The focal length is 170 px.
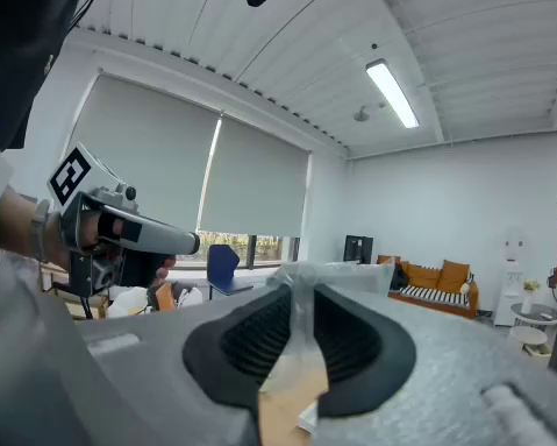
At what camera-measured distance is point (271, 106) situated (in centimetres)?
234.1

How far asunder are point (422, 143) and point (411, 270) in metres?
2.222

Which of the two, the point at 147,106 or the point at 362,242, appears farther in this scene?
the point at 362,242

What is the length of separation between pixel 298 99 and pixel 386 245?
2971 millimetres

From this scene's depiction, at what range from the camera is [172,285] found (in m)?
1.757

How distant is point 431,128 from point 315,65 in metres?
2.222

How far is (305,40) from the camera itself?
3.869 ft

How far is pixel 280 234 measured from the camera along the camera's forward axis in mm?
3011

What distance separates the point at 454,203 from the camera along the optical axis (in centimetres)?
201.2

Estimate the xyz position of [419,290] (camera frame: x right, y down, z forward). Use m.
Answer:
(1.987, 1.046, 2.035)

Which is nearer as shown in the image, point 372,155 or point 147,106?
point 147,106

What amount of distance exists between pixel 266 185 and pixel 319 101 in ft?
4.994

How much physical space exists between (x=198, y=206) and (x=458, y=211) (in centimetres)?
390.0

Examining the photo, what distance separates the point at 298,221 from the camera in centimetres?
320.4

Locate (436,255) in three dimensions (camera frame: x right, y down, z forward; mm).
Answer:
(2548, 619, 2225)

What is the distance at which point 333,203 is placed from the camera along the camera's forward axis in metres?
3.453

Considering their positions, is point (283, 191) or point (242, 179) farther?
point (283, 191)

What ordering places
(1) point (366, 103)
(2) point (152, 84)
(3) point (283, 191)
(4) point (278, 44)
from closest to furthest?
(4) point (278, 44)
(2) point (152, 84)
(1) point (366, 103)
(3) point (283, 191)

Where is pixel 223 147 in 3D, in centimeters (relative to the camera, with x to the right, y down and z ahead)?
(-79.6, -105.2, 232.2)

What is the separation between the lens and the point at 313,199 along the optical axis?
3140 mm

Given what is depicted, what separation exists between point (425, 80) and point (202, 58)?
8.507 ft

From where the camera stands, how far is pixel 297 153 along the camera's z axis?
305.0 cm

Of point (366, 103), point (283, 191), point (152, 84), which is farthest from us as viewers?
point (283, 191)
